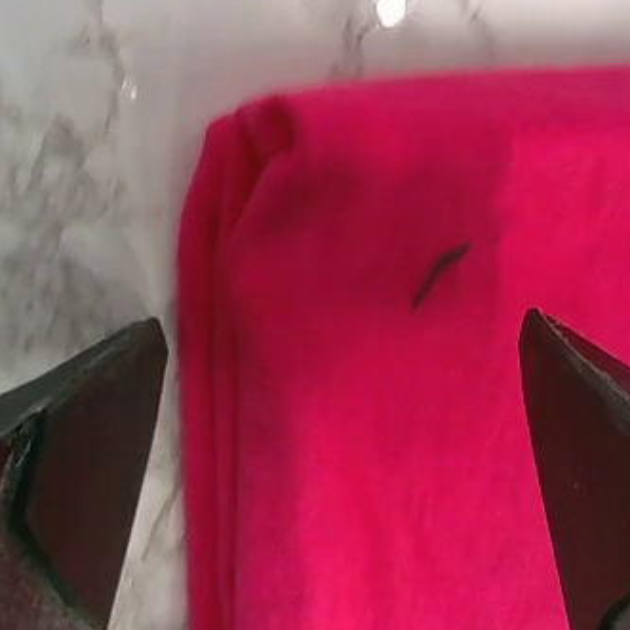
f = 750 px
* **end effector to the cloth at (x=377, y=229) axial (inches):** 0.7
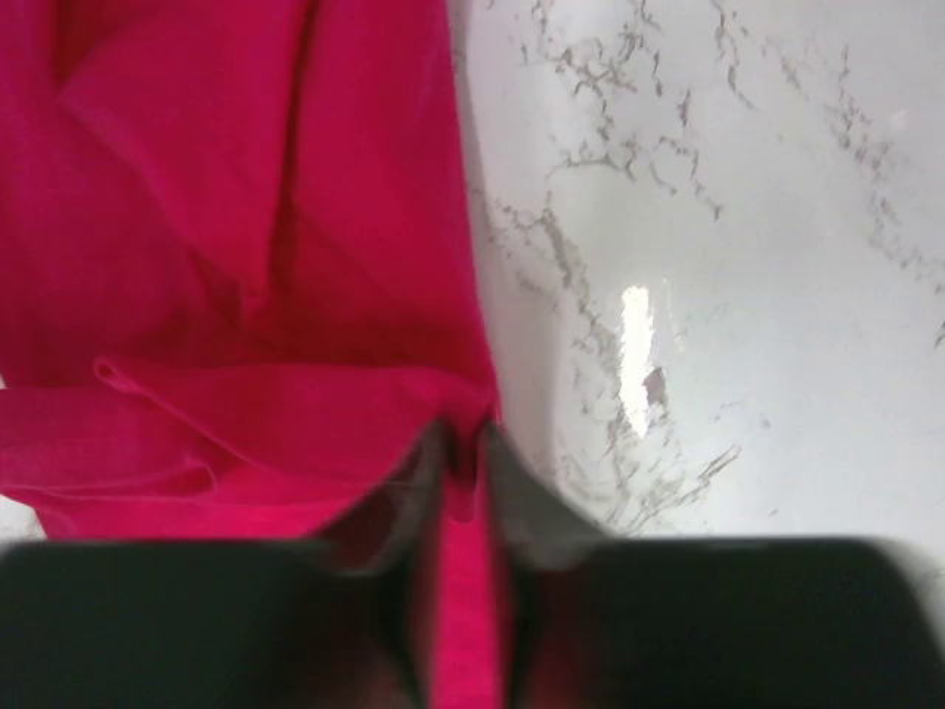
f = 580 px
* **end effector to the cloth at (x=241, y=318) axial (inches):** 2.3
